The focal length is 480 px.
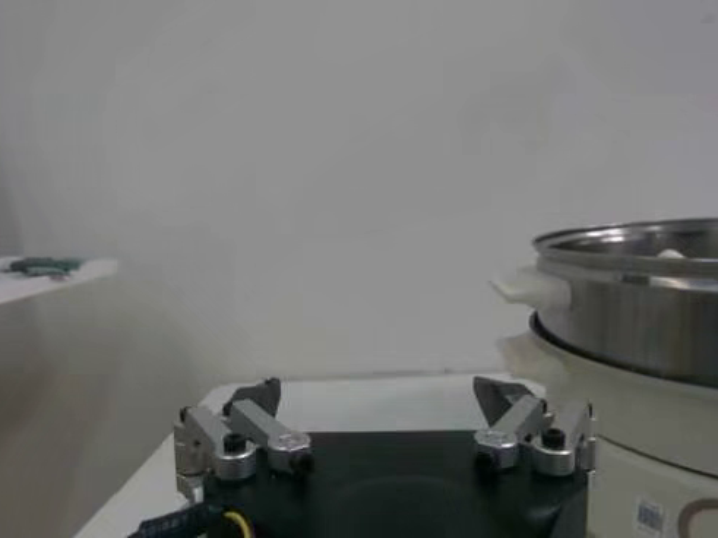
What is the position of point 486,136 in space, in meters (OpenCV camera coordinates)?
(0.174, -0.181, 0.666)

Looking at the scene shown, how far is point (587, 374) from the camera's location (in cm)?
32.3

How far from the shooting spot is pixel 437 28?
25.64 inches

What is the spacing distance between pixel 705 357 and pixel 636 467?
8.7cm

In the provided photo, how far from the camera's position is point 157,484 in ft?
1.547

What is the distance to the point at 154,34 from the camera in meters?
0.682

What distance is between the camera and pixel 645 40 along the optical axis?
633 millimetres

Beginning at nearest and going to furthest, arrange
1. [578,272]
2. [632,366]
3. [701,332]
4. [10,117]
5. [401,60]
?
[701,332] → [632,366] → [578,272] → [401,60] → [10,117]

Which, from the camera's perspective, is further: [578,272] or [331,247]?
[331,247]

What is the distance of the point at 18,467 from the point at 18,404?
0.116 meters

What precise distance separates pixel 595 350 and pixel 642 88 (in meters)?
0.487

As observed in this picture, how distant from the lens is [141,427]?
30.58 inches

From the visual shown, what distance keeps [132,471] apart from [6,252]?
40.9 cm

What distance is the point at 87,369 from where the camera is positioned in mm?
768

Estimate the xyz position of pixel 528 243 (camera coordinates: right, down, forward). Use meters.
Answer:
(0.239, -0.036, 0.684)

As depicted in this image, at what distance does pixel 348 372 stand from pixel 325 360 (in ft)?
0.131

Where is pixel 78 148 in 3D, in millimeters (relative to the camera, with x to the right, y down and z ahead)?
(-422, -181, 715)

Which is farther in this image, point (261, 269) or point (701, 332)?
point (261, 269)

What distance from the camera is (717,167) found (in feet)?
2.120

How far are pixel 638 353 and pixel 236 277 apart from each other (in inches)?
22.11

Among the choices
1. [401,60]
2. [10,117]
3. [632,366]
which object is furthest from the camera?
[10,117]

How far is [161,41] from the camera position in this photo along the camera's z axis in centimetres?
68.3

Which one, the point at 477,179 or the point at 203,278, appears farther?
the point at 203,278
